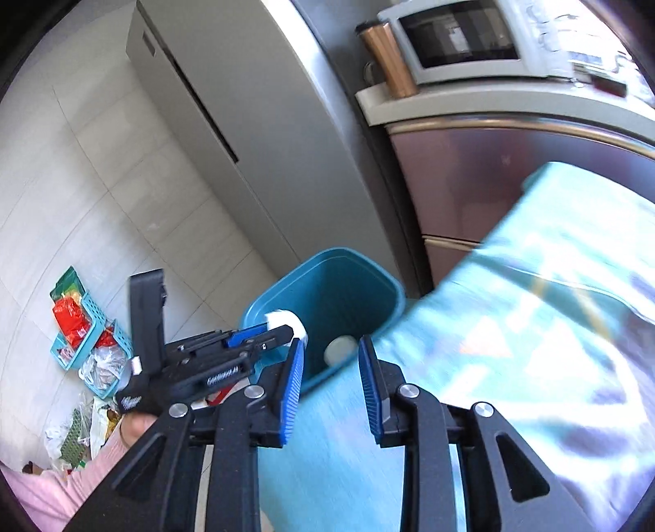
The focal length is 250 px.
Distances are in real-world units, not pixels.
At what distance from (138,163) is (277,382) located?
1333 mm

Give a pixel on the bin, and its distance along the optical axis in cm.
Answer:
[340, 282], 39.6 cm

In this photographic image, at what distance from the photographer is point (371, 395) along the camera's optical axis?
83mm

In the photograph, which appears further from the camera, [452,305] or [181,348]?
[181,348]

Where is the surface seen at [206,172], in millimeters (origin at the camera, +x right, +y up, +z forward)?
(-580, 527, 1005)

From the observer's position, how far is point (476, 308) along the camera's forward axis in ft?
0.488

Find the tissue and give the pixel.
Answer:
[287,319]

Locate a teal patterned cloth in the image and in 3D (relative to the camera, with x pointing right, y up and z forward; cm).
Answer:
(532,311), at (13.4, -1.9, 12.5)

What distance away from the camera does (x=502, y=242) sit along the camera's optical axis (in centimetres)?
16.9

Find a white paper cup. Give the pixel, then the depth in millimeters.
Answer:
[340, 350], 387 millimeters

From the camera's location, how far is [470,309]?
151 mm

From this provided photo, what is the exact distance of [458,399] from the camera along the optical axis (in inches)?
4.60

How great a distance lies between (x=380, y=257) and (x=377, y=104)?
423mm

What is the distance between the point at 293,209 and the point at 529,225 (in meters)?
0.737

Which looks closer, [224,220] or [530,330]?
[530,330]

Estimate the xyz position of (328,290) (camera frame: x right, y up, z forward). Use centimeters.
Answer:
(-0.1, -1.2, 40.8)

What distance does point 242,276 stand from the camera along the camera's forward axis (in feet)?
4.597

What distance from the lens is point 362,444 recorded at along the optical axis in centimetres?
12.4

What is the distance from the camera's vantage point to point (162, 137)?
0.892 metres

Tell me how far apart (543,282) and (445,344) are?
0.286 ft

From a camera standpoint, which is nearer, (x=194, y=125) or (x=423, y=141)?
(x=423, y=141)
